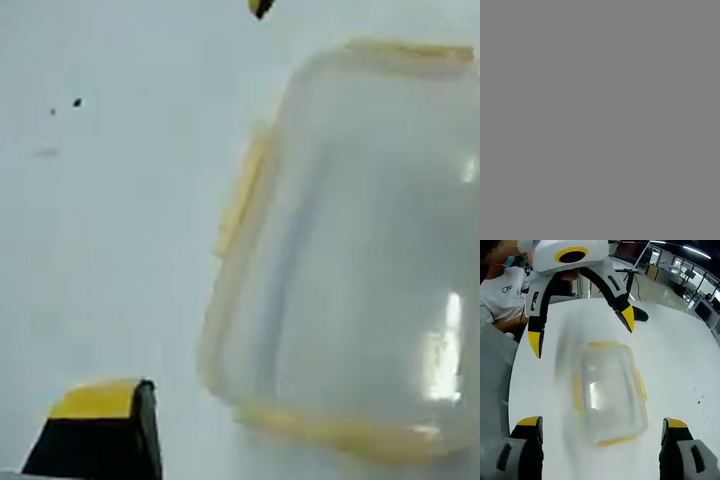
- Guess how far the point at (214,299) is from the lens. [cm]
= 26
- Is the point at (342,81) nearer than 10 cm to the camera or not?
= no
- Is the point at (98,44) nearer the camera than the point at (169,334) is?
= no
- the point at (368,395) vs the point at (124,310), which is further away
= point at (124,310)
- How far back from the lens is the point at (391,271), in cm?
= 23
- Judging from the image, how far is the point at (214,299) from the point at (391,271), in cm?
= 10
